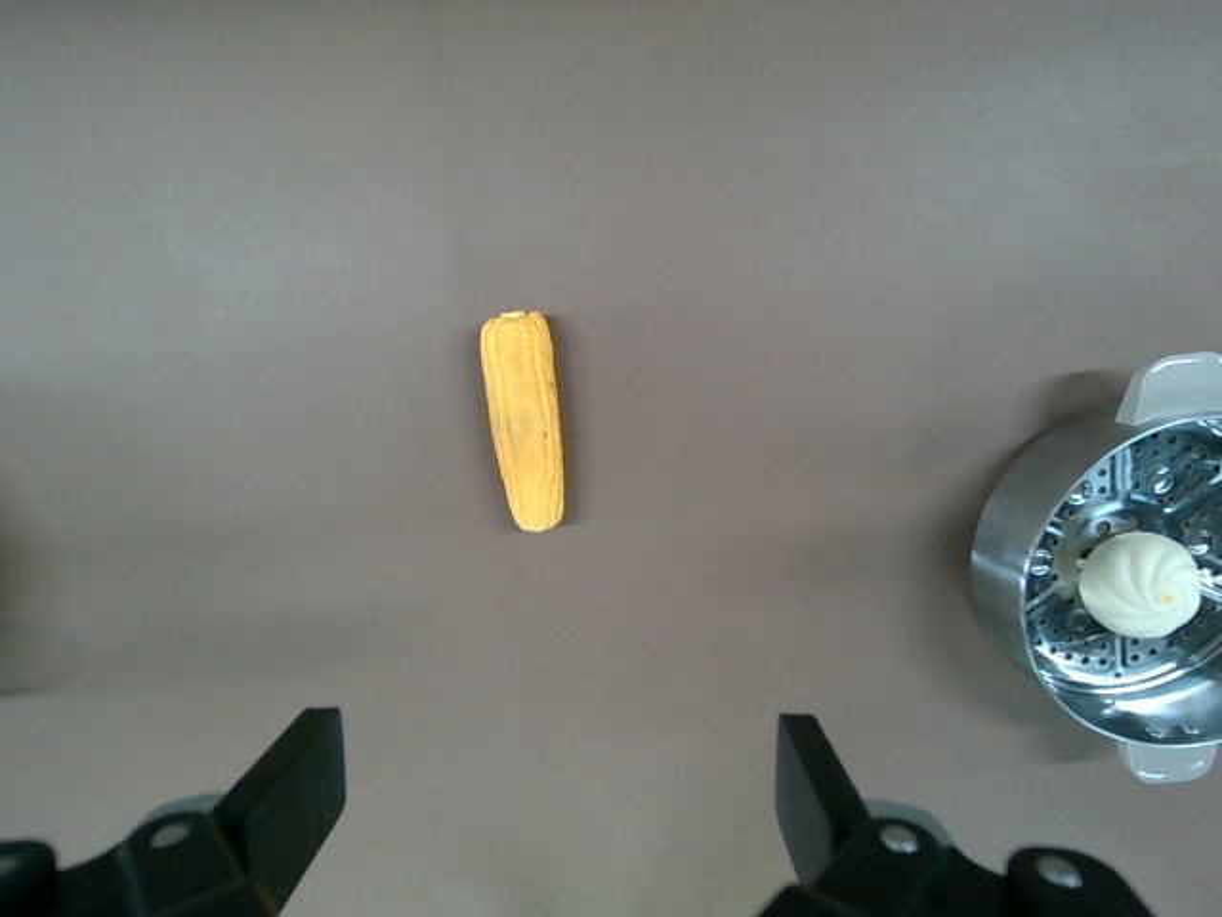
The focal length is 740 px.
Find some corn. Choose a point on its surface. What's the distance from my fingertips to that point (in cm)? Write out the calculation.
Where the fingertips would meet: pixel (567, 730), depth: about 16.4 cm
Corn: pixel (516, 339), depth: about 50.0 cm
Forward = object depth - fingertip depth = 50.0 - 16.4 = 33.6 cm
Right of the fingertips: about -5.6 cm
Down from the fingertips: about -14.3 cm
Distance = sqrt(forward^2 + right^2 + down^2) = sqrt(33.6^2 + (-5.6)^2 + (-14.3)^2) = 36.9 cm
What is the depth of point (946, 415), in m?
0.553
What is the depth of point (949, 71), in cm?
50.4
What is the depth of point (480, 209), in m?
0.526
